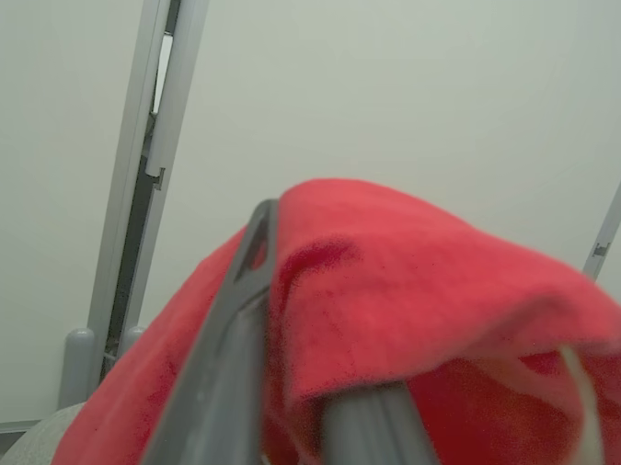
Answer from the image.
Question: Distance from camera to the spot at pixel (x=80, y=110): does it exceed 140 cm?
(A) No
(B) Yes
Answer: A

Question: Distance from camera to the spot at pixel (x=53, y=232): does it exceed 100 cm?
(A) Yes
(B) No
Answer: B

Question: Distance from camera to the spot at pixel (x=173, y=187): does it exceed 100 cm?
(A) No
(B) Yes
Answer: A

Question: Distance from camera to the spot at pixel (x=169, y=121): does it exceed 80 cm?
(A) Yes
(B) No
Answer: B

